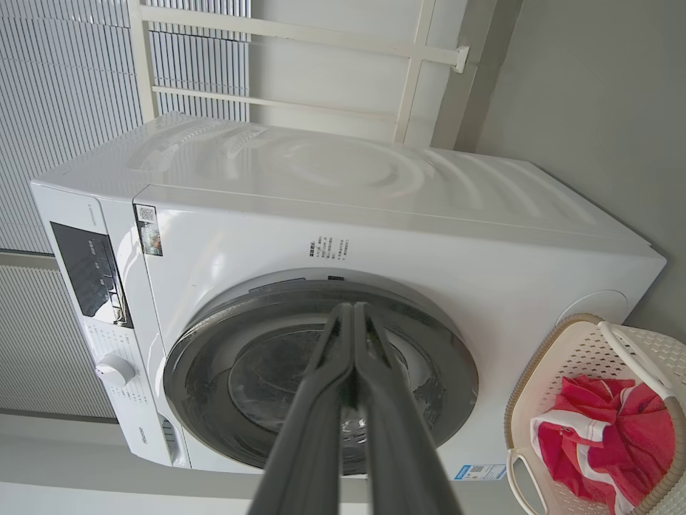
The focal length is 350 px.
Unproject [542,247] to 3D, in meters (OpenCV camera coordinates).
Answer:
(0.260, -0.013, 0.464)

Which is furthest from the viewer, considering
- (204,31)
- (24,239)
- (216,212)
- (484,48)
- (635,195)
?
(24,239)

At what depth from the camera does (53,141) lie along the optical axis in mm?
1369

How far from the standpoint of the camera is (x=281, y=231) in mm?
440

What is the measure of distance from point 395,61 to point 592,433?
1290 mm

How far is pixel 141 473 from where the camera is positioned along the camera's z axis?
1.805 m

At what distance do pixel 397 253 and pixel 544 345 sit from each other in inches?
11.50

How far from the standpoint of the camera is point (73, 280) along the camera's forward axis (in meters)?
0.476

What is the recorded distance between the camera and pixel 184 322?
1.668 ft

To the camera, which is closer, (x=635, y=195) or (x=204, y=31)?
(x=635, y=195)

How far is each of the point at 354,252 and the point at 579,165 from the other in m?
0.561

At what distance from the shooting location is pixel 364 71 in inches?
52.71

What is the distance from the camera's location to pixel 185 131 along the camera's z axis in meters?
0.710

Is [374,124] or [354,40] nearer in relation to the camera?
[354,40]

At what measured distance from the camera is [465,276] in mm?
480

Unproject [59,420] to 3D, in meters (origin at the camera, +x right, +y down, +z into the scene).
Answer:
(-1.763, 1.005, 2.033)

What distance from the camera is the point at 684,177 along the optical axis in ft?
1.639

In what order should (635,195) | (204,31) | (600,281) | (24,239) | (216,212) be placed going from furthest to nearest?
(24,239)
(204,31)
(635,195)
(600,281)
(216,212)

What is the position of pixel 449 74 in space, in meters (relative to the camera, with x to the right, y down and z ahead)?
(0.384, -0.661, 1.324)

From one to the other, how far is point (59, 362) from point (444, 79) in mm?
2377

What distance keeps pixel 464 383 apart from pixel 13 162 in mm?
1843

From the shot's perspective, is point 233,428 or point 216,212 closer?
point 216,212

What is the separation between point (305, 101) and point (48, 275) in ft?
4.725
